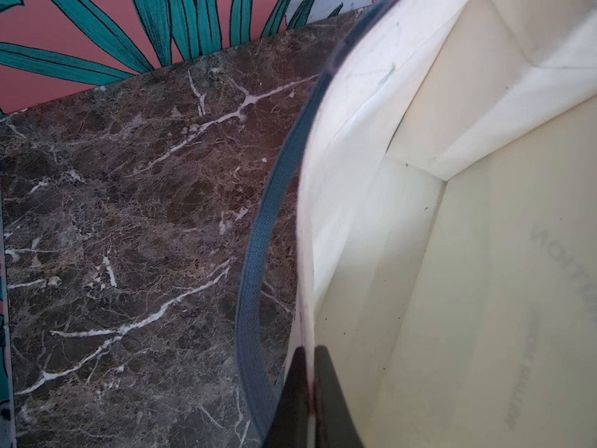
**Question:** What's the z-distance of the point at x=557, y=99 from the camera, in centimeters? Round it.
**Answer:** Approximately 11 centimeters.

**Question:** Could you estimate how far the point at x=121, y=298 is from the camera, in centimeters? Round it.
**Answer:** Close to 32 centimeters.

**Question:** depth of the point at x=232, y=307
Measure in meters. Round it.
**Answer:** It's roughly 0.31 meters from the lens.

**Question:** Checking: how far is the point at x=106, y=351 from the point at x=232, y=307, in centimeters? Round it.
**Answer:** Roughly 16 centimeters in a straight line.

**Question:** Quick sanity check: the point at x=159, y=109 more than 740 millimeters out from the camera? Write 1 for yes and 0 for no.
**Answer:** 0

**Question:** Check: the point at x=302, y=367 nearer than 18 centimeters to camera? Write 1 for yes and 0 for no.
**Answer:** 1

